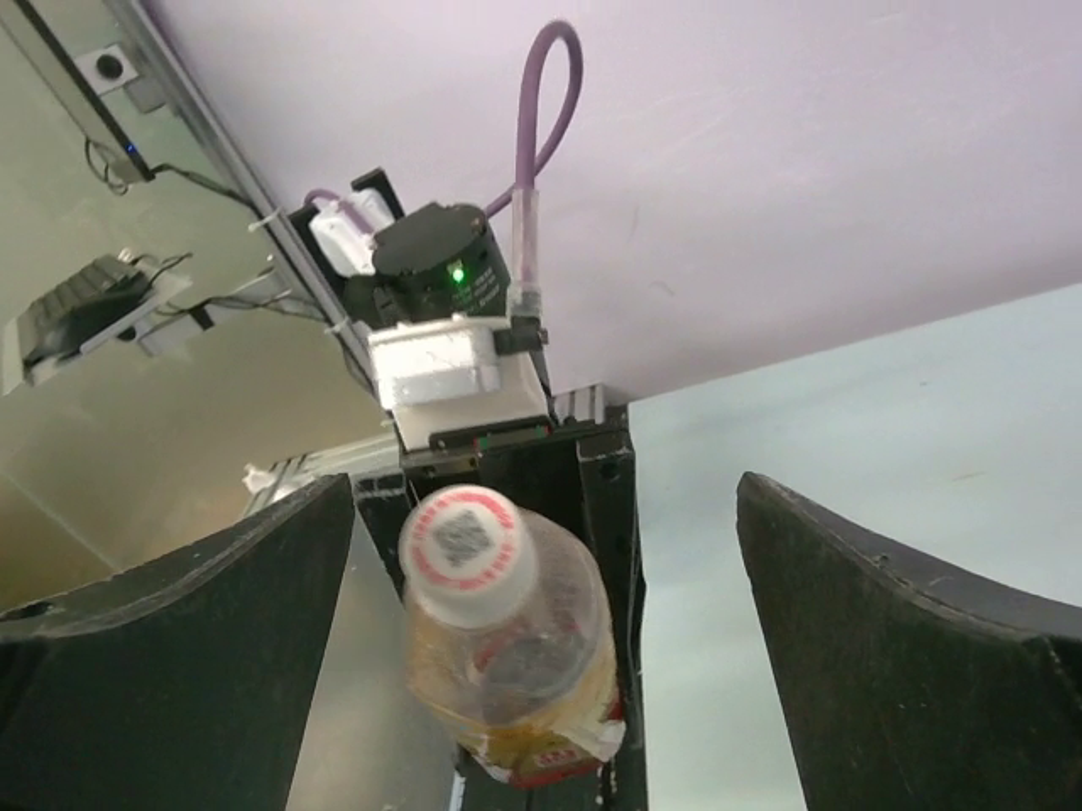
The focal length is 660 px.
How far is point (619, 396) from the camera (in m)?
0.939
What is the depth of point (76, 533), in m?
1.448
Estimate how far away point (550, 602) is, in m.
0.185
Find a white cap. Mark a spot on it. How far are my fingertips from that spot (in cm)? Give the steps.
Where the fingertips would meet: at (542, 484), depth ≈ 14.9 cm
White cap: at (467, 556), depth ≈ 16.0 cm
Ahead = object depth − fingertip depth = 16.0 − 14.9 = 1.1 cm
Right of the fingertips ≈ -1.8 cm
Down from the fingertips ≈ 1.9 cm
Distance = √(ahead² + right² + down²) = √(1.1² + (-1.8)² + 1.9²) = 2.8 cm
